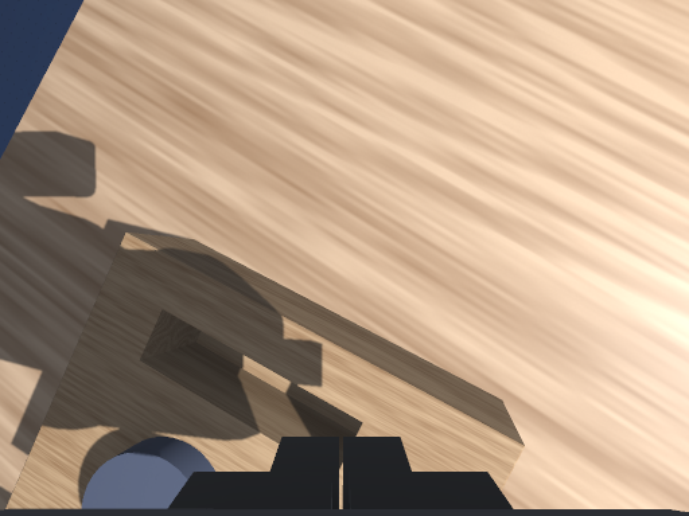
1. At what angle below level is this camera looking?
78°
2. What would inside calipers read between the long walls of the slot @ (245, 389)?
2.1cm
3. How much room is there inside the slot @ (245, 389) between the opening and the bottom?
3.9cm
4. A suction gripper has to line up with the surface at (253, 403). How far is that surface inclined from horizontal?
90°
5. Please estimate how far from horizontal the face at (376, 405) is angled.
0°
